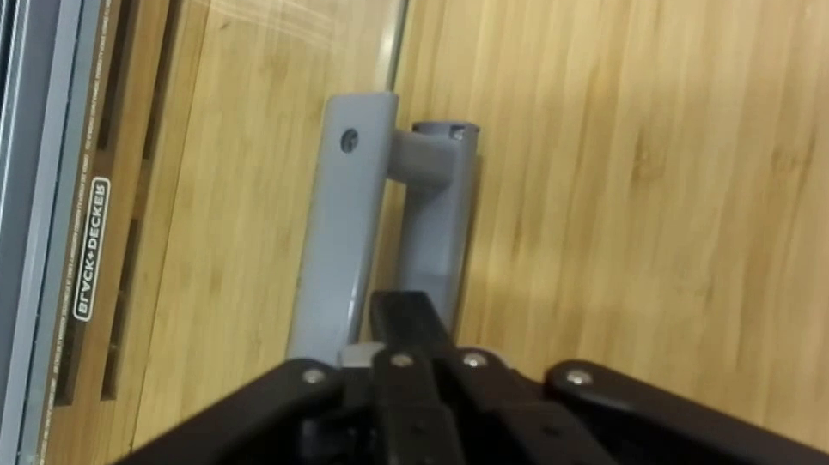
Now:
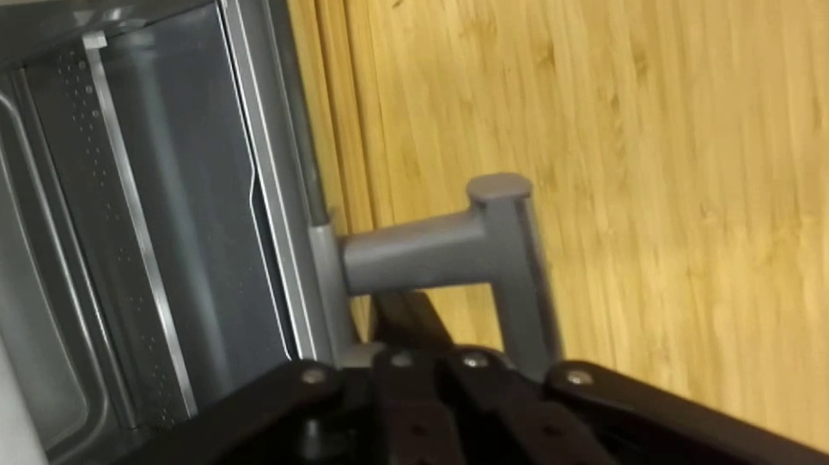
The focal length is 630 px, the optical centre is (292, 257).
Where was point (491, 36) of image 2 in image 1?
[282, 77]
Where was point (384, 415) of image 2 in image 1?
on the gripper
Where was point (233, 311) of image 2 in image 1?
out of view
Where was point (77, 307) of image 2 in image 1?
out of view
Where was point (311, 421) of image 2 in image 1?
on the gripper
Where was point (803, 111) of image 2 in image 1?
[499, 233]
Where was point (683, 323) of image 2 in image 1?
hidden
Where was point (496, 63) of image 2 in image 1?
[277, 106]
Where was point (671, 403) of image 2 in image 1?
on the gripper
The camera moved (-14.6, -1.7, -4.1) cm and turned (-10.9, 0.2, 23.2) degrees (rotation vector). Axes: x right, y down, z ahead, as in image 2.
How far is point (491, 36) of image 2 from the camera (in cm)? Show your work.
Same point in image 1: (282, 77)
Lens distortion: small
Corrected for the turn = (282, 77) rotated by (10.9, -0.2, -23.2) degrees = (178, -37)
Disparity in x = 178 - 491 = -313 px
Pixels from centre = 178 - 292 = -114 px
Depth = (focal length * move right - pixels from centre * move ahead) / disparity = (630 * (-14.6) - (-114) * (-4.1)) / (-313) = (-9198 - 467.4) / (-313) = -9665.4 / (-313) = 30.9 cm
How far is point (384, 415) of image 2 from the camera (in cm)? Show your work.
Same point in image 1: it moves with the camera, so can't triangulate
Depth by eye: about 10.1 cm
